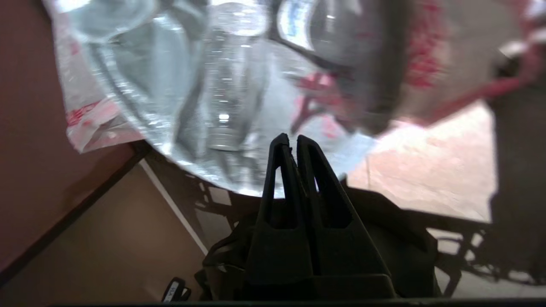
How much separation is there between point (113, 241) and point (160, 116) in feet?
1.998

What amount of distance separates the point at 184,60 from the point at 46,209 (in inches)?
19.43

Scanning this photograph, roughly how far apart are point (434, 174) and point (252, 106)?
384 millimetres

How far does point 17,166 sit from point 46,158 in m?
0.048

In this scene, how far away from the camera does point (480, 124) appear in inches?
16.39

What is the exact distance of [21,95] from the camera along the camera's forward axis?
0.517 meters

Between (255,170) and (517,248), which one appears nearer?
(255,170)

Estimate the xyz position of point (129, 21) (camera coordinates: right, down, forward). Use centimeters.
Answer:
(-12.9, -11.9, 24.3)

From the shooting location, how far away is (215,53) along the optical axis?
0.297 metres

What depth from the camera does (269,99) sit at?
30.5 centimetres

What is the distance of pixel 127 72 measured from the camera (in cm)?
26.5

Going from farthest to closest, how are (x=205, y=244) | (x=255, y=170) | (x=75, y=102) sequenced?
(x=205, y=244)
(x=75, y=102)
(x=255, y=170)

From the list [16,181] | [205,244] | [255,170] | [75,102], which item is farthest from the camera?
[205,244]

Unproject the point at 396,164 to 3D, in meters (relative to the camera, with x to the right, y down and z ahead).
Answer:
(0.231, 0.015, 0.522)

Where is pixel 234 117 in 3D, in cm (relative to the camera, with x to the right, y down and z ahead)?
(-4.3, -4.2, 30.1)

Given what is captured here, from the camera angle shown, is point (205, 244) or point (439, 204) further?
point (205, 244)

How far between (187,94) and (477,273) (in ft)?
2.374

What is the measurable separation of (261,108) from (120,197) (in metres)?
0.612

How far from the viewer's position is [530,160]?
1.382 feet

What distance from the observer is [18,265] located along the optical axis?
534mm

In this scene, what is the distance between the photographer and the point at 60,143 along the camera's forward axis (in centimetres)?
57.5

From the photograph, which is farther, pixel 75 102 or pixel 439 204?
pixel 439 204

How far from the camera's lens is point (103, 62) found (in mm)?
249
